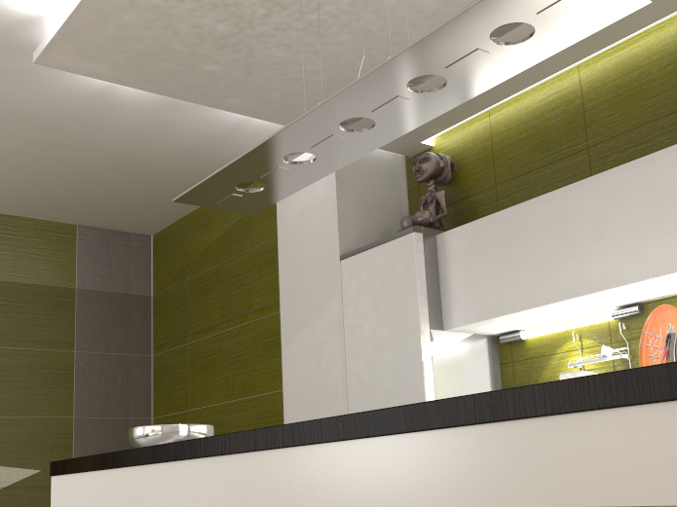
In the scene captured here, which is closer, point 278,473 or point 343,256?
point 278,473

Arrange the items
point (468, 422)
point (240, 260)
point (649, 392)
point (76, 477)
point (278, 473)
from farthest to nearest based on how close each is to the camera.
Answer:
point (240, 260) > point (76, 477) > point (278, 473) > point (468, 422) > point (649, 392)

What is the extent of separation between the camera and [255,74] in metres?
3.60

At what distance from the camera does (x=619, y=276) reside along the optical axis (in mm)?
3046

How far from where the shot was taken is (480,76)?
87.2 inches

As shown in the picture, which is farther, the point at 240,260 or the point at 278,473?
the point at 240,260

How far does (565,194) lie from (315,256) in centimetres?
146

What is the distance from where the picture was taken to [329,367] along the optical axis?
4128 millimetres

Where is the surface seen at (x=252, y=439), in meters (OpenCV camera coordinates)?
(-0.21, 0.45, 2.06)

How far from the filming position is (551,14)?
1.94m

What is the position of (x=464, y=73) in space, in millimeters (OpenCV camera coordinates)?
(315, -450, 2194)

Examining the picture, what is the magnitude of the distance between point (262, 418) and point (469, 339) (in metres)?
1.33

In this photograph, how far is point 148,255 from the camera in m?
5.90

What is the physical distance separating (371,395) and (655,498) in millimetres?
2683

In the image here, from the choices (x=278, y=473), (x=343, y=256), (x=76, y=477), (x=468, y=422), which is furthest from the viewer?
(x=343, y=256)

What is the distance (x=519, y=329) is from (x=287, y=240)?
4.51 ft

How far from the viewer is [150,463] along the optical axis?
98.4 inches

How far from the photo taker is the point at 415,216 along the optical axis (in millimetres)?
4047

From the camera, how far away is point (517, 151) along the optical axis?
3.96m

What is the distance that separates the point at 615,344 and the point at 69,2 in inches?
96.1

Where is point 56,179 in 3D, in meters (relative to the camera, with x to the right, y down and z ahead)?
(-1.58, -0.41, 4.85)

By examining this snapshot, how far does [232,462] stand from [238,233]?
9.67 feet

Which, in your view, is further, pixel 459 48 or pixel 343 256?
pixel 343 256
